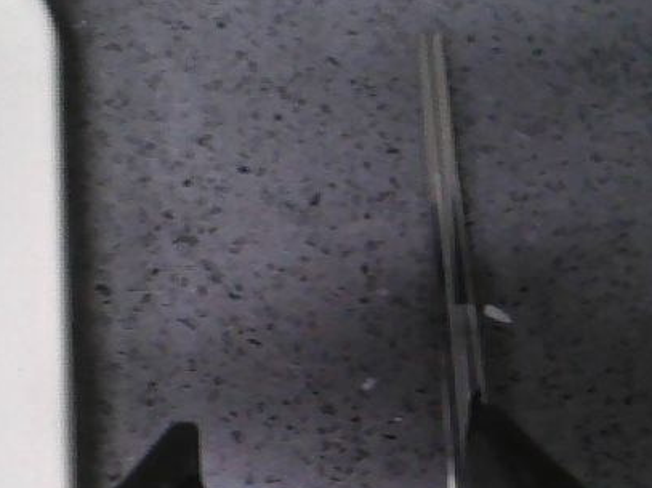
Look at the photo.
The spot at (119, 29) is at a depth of 223 mm.
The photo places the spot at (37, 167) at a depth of 216 mm.
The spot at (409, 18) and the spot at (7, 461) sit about 161 mm from each other.
